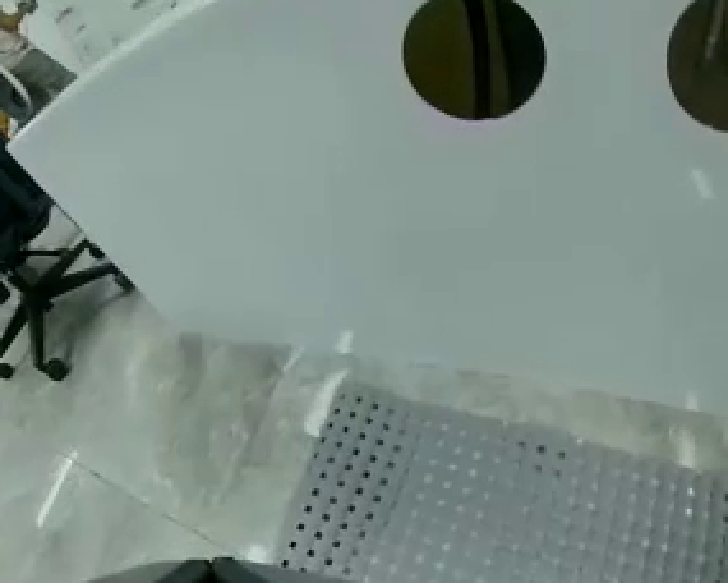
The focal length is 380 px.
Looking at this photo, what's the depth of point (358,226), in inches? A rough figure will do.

Close to 19 inches.

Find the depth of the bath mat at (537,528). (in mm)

Roughly 468 millimetres.

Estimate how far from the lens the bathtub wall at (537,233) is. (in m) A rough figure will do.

Approximately 0.42 metres.

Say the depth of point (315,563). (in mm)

Its depth is about 473 millimetres.

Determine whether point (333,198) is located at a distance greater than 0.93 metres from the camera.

No.

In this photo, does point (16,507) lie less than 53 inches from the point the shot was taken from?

Yes.

